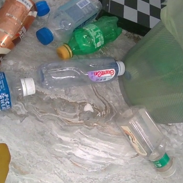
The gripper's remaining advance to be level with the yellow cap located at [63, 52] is 291 millimetres.
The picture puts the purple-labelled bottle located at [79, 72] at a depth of 364 millimetres.
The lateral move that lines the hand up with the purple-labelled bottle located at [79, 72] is 45 millimetres to the left.
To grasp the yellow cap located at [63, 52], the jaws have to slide left.
